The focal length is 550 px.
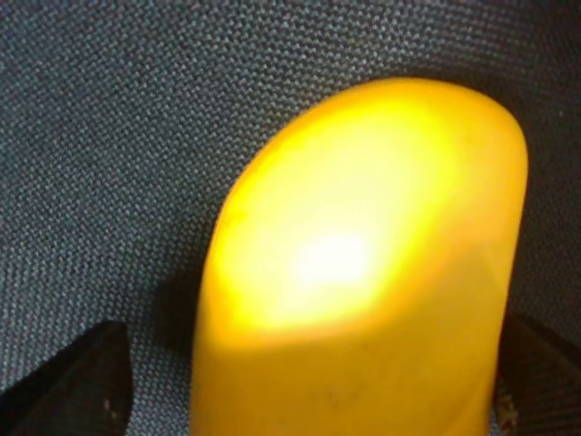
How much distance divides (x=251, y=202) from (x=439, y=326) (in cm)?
3.8

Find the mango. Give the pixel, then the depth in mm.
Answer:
(363, 263), 92 mm

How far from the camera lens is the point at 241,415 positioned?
0.317 feet

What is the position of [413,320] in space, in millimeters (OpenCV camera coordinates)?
(21, 17, 93)

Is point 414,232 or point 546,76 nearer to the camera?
point 414,232

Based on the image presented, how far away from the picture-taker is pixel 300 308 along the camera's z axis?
0.304ft

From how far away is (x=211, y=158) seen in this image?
0.128 m

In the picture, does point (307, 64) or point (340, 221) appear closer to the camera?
point (340, 221)

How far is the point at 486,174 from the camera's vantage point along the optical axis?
9.5 cm

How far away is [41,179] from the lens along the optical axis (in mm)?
127

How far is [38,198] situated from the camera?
12.8 centimetres

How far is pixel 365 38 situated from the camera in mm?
122

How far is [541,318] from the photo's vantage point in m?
0.144

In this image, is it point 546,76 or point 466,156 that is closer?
point 466,156

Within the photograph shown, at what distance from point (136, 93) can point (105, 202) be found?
26 millimetres

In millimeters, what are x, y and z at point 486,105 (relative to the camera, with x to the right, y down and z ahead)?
(36, -20, 102)

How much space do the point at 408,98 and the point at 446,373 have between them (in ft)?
0.158
